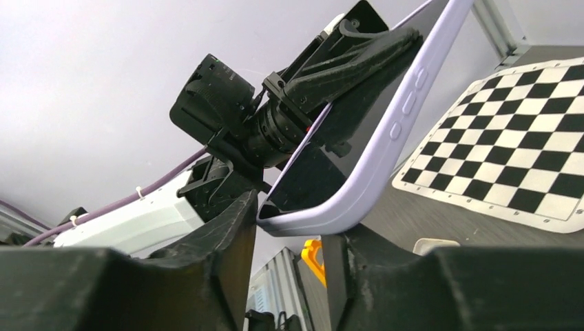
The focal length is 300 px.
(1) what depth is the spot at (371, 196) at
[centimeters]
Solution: roughly 8.8 cm
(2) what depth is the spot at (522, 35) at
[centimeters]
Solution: roughly 63.4 cm
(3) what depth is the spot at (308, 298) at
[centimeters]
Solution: roughly 63.3 cm
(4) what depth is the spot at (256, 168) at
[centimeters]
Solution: roughly 30.0 cm
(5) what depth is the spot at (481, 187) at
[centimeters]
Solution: roughly 49.5 cm
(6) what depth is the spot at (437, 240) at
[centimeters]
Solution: roughly 48.8 cm
